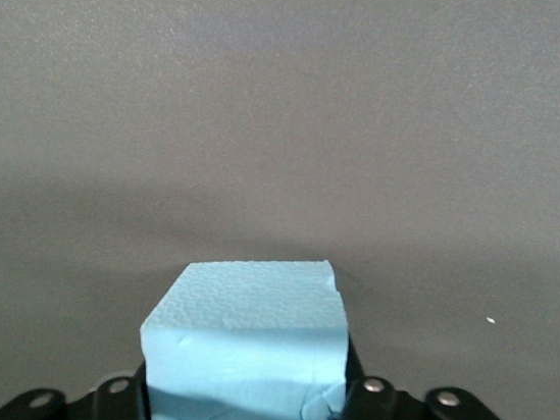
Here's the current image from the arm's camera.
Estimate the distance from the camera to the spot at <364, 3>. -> That's 5.8 in.
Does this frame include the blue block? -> Yep.
